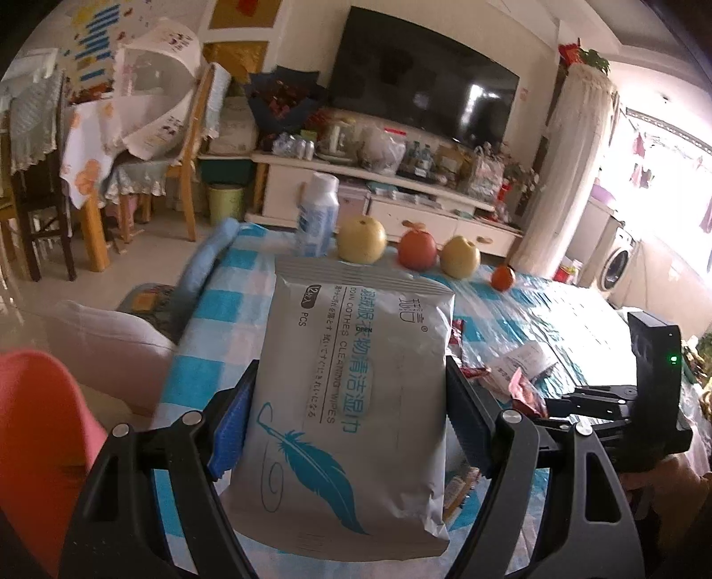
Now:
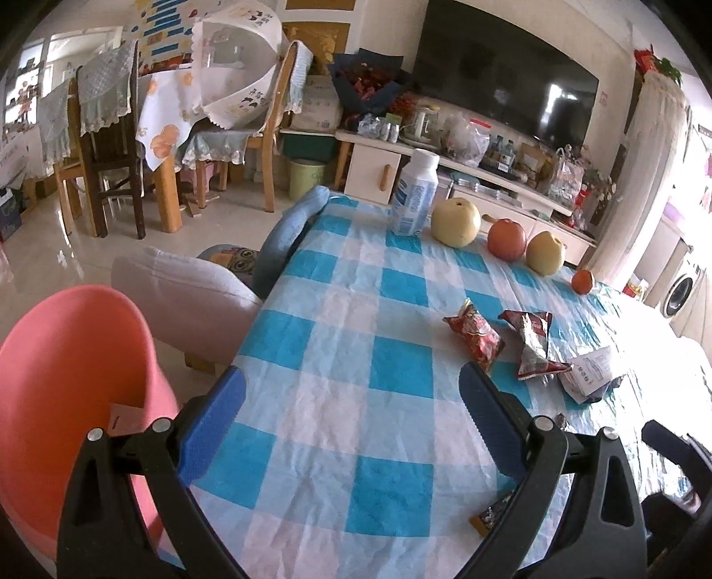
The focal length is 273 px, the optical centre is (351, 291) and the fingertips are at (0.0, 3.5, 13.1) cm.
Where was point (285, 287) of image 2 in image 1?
[195, 331]
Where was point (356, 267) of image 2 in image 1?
[260, 302]
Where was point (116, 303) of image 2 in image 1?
[49, 364]
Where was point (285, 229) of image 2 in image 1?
[194, 270]
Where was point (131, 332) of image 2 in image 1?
[65, 390]
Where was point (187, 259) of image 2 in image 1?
[107, 313]
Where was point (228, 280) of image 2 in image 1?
[145, 330]
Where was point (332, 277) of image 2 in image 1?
[238, 315]
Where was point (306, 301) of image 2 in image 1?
[215, 343]
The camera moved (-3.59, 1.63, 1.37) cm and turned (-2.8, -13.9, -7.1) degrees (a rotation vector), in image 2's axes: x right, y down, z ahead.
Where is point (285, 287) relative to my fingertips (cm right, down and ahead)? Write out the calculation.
Same point in image 1: (195, 331)
Lens distortion: too large to triangulate
Depth by eye ≈ 27.4 cm
Right of the camera ≈ -6.8 cm
Down from the camera ≈ -0.3 cm
Offset = (right, down, depth) - fingertips = (-6.8, -0.3, 27.4) - (0.0, 3.5, 13.1) = (-6.8, -3.8, 14.3) cm
If I closed now, would that point be between the fingertips? no
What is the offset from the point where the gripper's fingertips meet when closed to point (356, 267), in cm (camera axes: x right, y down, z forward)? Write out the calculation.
Same point in image 1: (260, 302)
Lens distortion: too large to triangulate
Depth by eye ≈ 32.3 cm
Right of the camera ≈ 0.5 cm
Down from the camera ≈ -2.7 cm
Offset = (right, down, depth) - fingertips = (0.5, -2.7, 32.3) - (0.0, 3.5, 13.1) = (0.5, -6.2, 19.2) cm
If I closed now, would that point be between the fingertips? no
